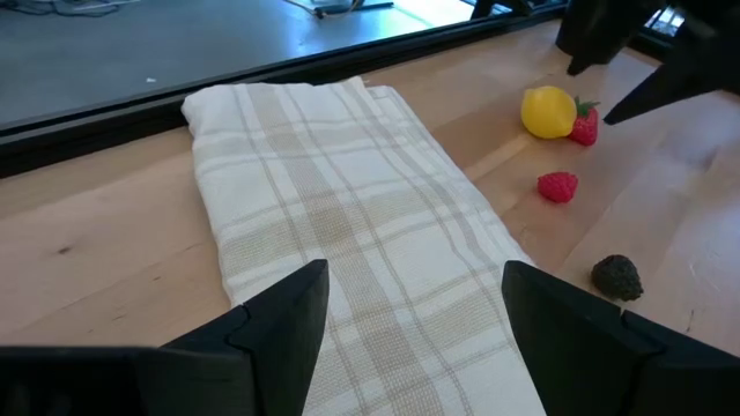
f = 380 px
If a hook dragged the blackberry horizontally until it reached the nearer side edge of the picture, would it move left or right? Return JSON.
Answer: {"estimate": "right"}
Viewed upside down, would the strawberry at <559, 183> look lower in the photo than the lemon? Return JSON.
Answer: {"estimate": "no"}
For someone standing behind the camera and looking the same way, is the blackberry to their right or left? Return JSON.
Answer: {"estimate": "right"}
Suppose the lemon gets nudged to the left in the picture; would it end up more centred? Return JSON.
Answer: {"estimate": "yes"}
